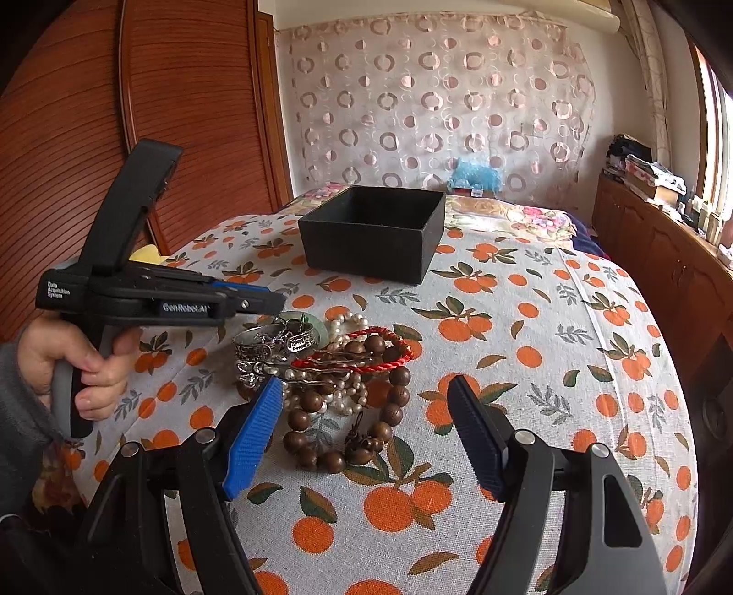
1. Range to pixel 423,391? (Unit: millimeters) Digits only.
173
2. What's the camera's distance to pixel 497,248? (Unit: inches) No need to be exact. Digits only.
12
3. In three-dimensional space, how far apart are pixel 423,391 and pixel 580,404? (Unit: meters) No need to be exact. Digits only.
0.11
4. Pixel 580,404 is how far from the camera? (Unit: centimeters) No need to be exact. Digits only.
14
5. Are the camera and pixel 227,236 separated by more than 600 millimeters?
no
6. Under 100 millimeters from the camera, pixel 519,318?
no
